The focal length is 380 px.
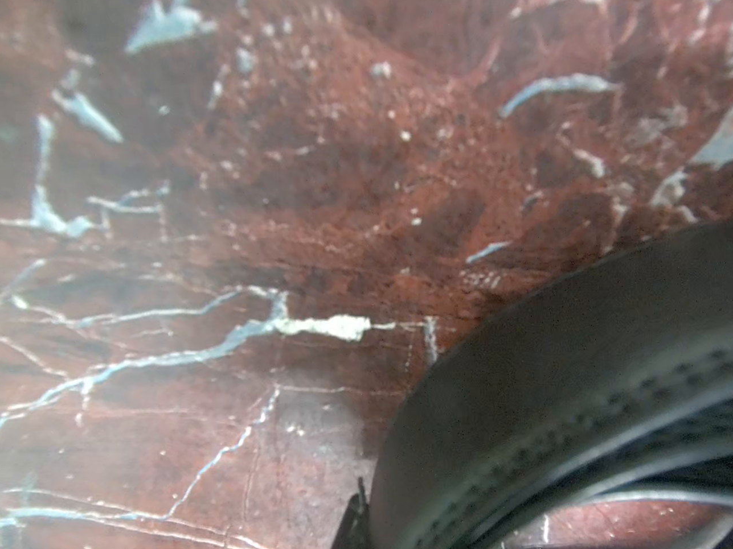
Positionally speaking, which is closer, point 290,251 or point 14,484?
point 290,251

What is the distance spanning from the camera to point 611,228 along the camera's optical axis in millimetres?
70

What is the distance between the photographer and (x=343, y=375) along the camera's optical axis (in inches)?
3.59

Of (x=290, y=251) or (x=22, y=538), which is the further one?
(x=22, y=538)

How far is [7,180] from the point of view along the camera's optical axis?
7.5 centimetres

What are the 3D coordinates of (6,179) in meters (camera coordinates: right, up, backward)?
(-0.064, 0.016, -0.075)

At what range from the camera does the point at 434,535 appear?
0.056m

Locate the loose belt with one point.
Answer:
(620, 365)

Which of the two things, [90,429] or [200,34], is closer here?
[200,34]

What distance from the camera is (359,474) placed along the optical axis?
0.107 meters

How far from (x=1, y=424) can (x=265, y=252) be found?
90 millimetres

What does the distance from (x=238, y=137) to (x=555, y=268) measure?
0.207 ft

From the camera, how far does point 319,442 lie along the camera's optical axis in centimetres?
10.2

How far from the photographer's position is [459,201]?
7.0 centimetres

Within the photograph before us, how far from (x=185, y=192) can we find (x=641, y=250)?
0.282 ft

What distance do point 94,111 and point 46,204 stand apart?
2.1 centimetres

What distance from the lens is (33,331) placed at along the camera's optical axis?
0.299ft

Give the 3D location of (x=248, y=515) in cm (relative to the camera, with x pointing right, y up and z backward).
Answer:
(-3.6, -7.0, -12.0)
